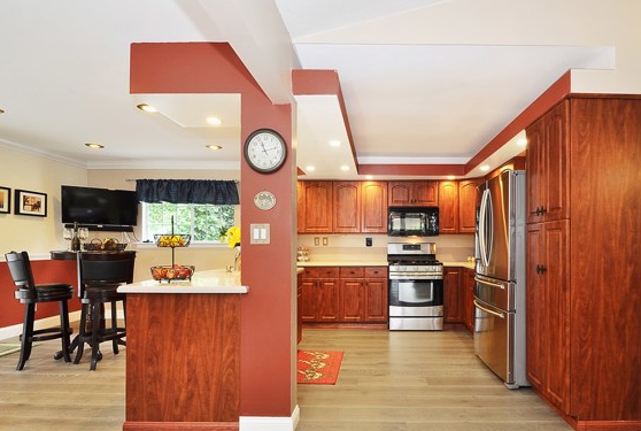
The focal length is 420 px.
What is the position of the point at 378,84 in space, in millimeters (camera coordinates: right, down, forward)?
(434, -977, 3143)

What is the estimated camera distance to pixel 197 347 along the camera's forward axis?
2672 millimetres

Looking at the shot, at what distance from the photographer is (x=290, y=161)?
268cm

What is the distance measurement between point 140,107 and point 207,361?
1843 mm

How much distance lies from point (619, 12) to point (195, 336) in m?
3.29

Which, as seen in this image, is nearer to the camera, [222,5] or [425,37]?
[222,5]

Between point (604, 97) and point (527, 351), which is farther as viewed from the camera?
point (527, 351)

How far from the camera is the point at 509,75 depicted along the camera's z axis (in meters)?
2.94

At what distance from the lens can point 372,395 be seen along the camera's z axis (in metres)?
3.26

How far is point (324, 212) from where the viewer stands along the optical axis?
6299mm

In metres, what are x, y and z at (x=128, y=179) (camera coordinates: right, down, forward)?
(-2.92, -0.54, 6.40)

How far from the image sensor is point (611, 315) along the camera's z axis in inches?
103

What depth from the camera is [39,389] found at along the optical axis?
11.3 feet

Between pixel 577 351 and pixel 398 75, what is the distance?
85.1 inches

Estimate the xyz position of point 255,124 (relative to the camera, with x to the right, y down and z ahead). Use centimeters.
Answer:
(-42, -58, 270)

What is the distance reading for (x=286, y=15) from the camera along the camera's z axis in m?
2.29

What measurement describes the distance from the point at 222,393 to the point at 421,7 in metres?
2.66

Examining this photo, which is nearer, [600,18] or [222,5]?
[222,5]

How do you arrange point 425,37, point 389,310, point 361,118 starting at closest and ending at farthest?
point 425,37 < point 361,118 < point 389,310

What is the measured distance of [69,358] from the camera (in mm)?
4175

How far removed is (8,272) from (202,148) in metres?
2.75

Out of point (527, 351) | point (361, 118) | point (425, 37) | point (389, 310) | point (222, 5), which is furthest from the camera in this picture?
point (389, 310)

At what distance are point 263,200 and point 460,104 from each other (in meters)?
1.98
